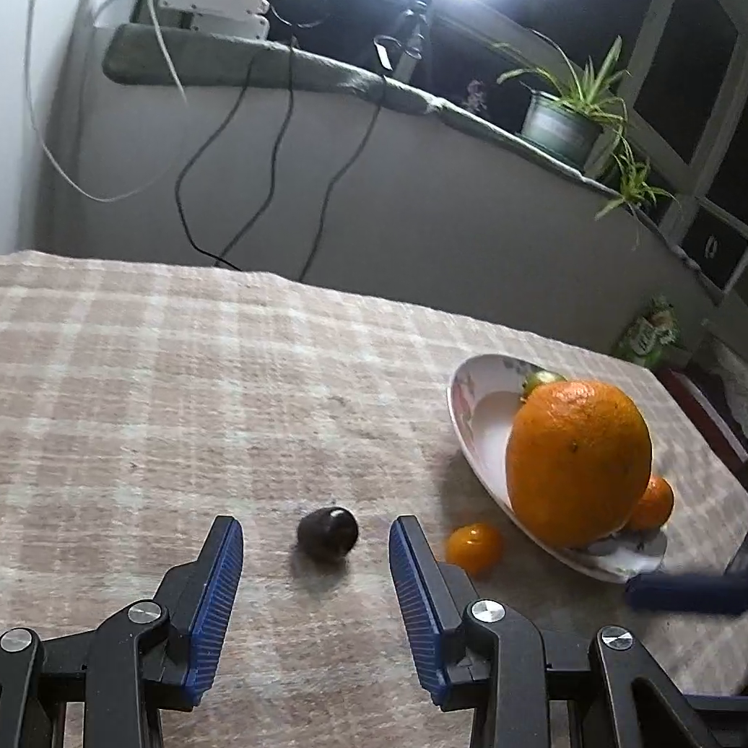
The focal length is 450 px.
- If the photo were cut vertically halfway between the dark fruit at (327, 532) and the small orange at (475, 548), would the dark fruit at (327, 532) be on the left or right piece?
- Left
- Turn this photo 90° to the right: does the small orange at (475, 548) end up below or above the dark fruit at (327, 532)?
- Below
